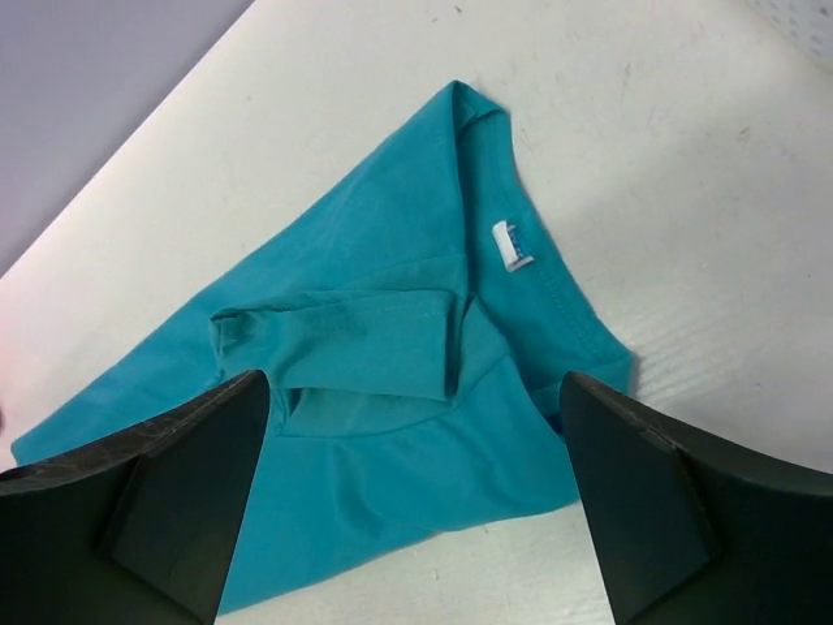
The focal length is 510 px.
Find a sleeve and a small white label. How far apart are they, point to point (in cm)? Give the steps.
Sleeve: pixel (337, 345), depth: about 28.9 cm
Small white label: pixel (512, 245), depth: about 26.6 cm
Difference in the image plane: about 10.8 cm
Depth difference = 28.9 - 26.6 = 2.3 cm
Distance = sqrt(difference in the image plane^2 + depth difference^2) = sqrt(10.8^2 + 2.3^2) = 11.0 cm
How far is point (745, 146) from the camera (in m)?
0.22
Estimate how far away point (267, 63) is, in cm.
42.0
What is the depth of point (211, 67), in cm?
46.4
